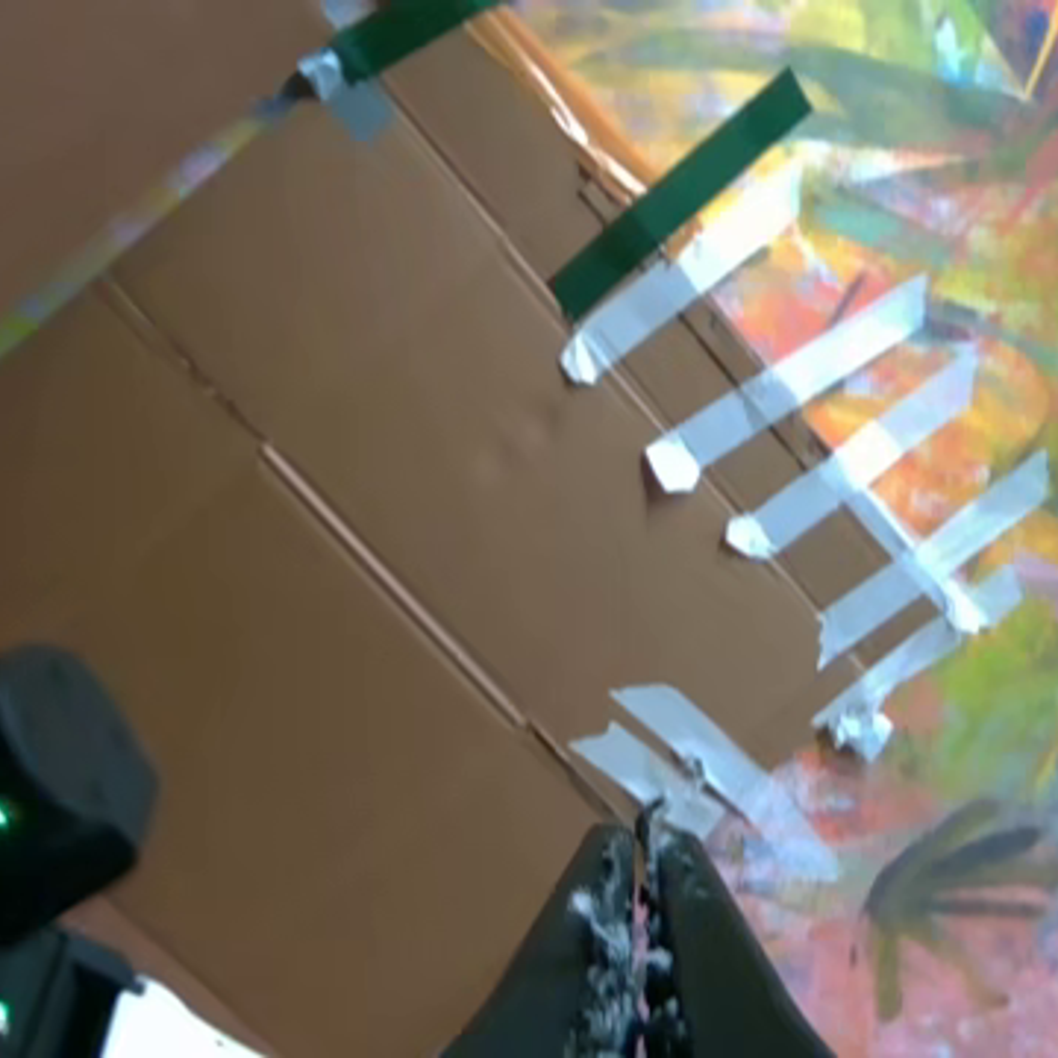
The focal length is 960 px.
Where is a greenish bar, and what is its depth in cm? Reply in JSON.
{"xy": [777, 107], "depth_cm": 94.4}
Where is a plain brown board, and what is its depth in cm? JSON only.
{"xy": [333, 283], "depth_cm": 90.4}
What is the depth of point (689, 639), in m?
1.00
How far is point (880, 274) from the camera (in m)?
0.98
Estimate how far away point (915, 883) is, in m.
1.09
